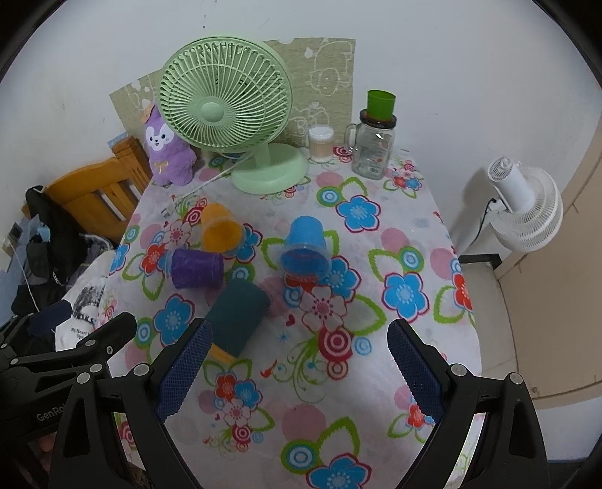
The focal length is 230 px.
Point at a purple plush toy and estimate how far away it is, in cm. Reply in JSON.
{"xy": [172, 158], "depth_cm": 44.6}
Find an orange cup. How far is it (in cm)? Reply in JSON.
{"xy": [222, 233], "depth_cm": 37.2}
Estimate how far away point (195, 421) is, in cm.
25.0
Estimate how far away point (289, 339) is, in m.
0.313
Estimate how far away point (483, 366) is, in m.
0.832
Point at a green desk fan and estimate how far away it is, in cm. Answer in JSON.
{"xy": [224, 90], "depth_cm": 23.4}
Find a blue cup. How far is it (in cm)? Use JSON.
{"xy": [304, 258], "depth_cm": 37.0}
